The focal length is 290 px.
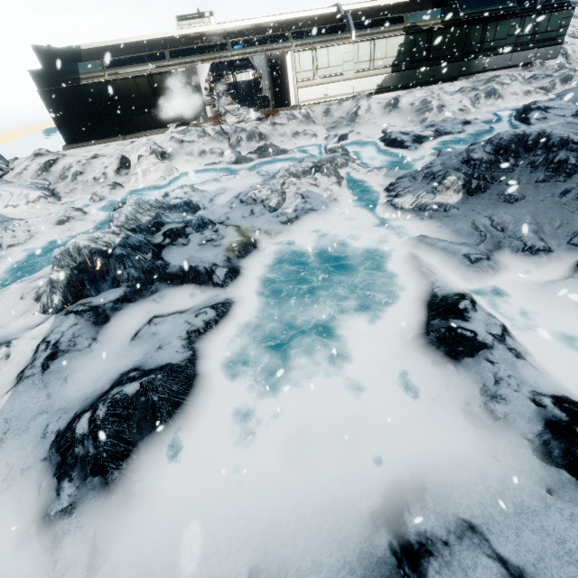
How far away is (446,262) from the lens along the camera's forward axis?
19.0 feet

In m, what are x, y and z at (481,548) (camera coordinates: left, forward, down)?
(-1.64, 2.46, 2.21)

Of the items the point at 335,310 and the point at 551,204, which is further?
the point at 551,204

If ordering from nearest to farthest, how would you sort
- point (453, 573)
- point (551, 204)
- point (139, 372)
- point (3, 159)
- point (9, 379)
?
point (453, 573), point (139, 372), point (9, 379), point (551, 204), point (3, 159)

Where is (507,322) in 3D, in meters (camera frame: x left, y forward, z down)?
(-3.51, 4.65, 0.55)

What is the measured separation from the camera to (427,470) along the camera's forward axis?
10.3ft

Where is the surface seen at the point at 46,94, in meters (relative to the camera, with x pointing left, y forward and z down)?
(13.35, 15.91, -10.71)

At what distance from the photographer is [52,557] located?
115 inches

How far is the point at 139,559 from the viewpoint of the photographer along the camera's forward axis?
9.42 ft

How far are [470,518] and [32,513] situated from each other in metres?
4.63

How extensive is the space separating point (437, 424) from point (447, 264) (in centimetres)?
338

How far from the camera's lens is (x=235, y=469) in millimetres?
3490

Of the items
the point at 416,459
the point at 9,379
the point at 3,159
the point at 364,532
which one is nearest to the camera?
the point at 364,532

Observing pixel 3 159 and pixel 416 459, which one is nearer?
pixel 416 459

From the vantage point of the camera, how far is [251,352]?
495 centimetres

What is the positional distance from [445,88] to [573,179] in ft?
51.9

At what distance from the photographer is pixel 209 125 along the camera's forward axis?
52.5 ft

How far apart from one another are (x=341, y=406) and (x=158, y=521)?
2450 millimetres

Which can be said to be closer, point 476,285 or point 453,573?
point 453,573

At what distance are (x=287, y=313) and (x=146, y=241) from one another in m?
3.76

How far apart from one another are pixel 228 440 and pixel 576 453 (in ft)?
12.5

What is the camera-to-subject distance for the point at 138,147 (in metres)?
14.2

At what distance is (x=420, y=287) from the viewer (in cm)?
534
